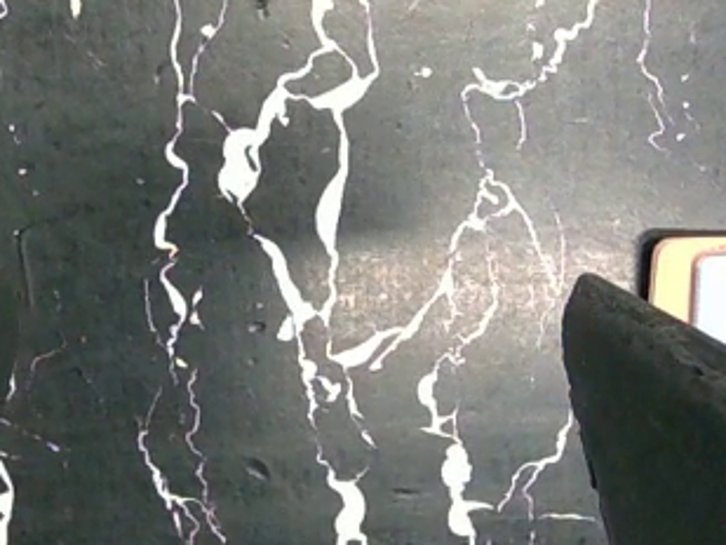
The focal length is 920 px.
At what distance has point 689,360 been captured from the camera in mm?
108

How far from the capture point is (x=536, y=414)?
0.280 meters

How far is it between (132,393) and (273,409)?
41mm

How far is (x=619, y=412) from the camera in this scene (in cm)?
12.8

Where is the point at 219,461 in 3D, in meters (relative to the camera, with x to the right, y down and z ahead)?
(-0.042, 0.055, 0.275)

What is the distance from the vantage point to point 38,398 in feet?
0.870

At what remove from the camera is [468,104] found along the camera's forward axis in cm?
25.7

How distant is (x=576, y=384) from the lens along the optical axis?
14.7 centimetres

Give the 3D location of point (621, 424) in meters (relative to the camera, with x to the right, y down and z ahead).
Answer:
(0.034, 0.020, 0.127)

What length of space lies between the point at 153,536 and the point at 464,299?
0.115 meters

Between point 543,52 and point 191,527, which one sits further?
point 191,527

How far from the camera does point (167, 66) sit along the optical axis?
247 millimetres

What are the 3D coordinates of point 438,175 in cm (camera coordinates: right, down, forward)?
(2.1, -2.8, 26.1)

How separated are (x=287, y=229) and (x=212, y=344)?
40mm

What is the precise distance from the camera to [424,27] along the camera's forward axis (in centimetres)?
25.1

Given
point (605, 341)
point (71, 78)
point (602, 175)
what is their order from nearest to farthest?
point (605, 341) < point (71, 78) < point (602, 175)

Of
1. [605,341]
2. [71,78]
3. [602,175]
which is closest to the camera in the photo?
[605,341]

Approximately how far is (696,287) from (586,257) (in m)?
0.031

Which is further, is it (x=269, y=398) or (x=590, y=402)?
(x=269, y=398)

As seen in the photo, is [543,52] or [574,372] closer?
[574,372]

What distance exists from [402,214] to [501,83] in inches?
1.81

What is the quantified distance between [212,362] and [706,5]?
0.564ft

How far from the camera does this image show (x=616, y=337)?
0.129 meters
